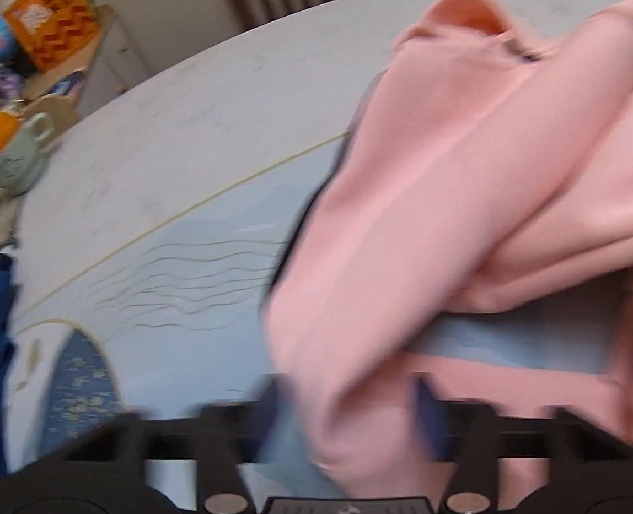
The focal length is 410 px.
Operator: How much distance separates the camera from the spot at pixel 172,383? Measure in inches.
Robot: Depth: 9.9 inches.
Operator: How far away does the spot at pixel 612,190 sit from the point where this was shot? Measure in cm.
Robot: That's 13.2 centimeters.
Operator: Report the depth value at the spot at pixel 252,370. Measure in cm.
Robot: Around 24.2 centimeters.
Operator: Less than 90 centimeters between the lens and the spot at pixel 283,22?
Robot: Yes.
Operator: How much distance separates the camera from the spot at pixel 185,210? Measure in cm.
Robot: Somewhere near 33.8 centimeters.
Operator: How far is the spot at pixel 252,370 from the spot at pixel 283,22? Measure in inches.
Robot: About 18.9 inches, straight-line.
